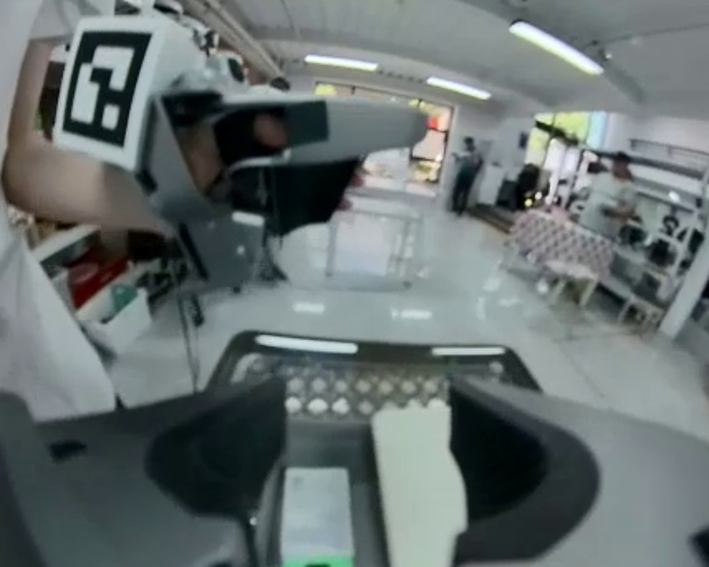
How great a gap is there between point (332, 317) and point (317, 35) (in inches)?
168.76

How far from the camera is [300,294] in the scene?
1908 millimetres

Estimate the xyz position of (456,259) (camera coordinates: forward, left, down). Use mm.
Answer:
(2869, -1238, -280)

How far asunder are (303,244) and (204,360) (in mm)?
1777

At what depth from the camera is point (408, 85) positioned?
15.256ft

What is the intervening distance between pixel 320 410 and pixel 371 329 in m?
1.297

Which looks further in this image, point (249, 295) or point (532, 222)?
point (532, 222)

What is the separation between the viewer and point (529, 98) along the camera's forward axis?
3.171m

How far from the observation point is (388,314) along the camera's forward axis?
1.829m

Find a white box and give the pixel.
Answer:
[416,506]

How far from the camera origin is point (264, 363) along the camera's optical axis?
44.3cm

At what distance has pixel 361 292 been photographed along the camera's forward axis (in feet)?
6.667

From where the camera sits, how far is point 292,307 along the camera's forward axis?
5.782 ft

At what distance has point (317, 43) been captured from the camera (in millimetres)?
2891

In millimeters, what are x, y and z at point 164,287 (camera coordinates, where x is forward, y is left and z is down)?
(1476, 1296, 52)

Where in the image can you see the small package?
[317, 521]

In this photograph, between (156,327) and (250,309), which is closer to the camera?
(156,327)

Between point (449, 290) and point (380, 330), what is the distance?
916 mm

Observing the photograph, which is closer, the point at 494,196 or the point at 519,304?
the point at 519,304
